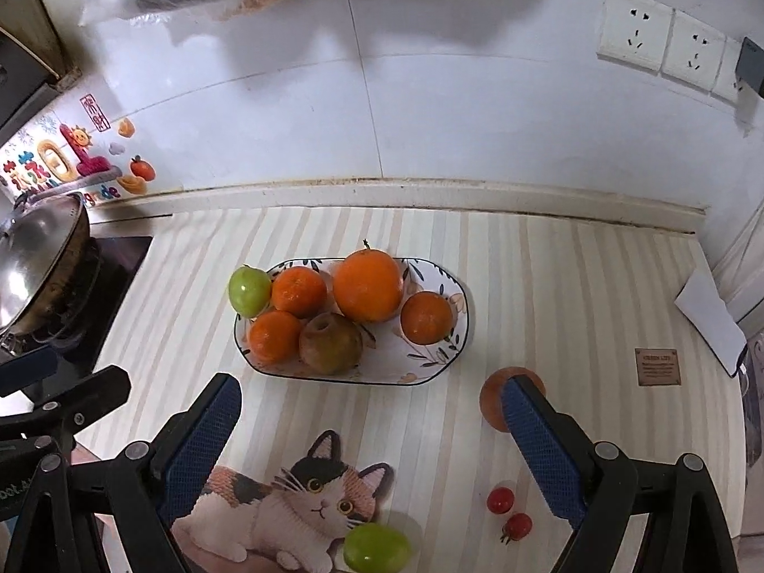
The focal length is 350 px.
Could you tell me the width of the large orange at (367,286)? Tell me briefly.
The real width of the large orange at (367,286) is roughly 2.8 inches.
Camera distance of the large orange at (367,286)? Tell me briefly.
From the viewpoint of this photo, the large orange at (367,286) is 13.7 inches away.
